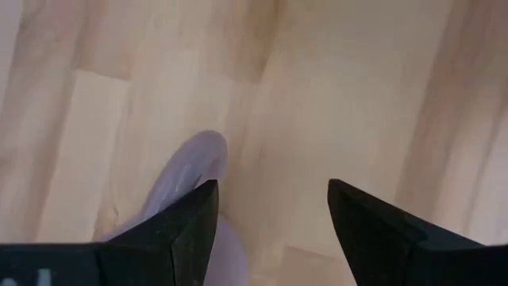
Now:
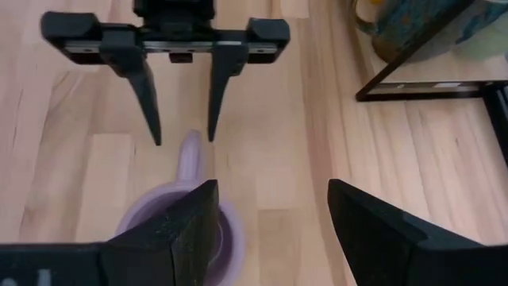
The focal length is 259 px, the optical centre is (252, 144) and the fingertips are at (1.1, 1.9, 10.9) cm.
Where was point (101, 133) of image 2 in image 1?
[89, 70]
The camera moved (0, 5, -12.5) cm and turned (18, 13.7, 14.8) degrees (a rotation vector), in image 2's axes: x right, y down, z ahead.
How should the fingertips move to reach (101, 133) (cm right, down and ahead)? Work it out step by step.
In image 1: (89, 70)
Lens distortion: small
Without the rotation = (89, 70) rotated by (-18, -13.7, -14.8) degrees = (-17, 208)
Disparity in x = -17 - 101 = -118 px
Pixels from centre = -17 - 252 = -269 px
Depth = (focal length * move right - pixels from centre * move ahead) / disparity = (259 * 0 - (-269) * (-12.5)) / (-118) = (0 - 3362.5) / (-118) = -3362.5 / (-118) = 28.5 cm
Right of the camera = (x - centre x) * depth / focal length = (101 - 252) * 28.5 / 259 = -16.6 cm
Down from the camera = (y - centre y) * depth / focal length = (133 - 144) * 28.5 / 259 = -1.2 cm
Offset = (right, down, depth) - fingertips = (-16.6, -1.2, 28.5) - (1.1, 1.9, 10.9) = (-17.7, -3.1, 17.6) cm
Would closing now pinch that exact spot? no
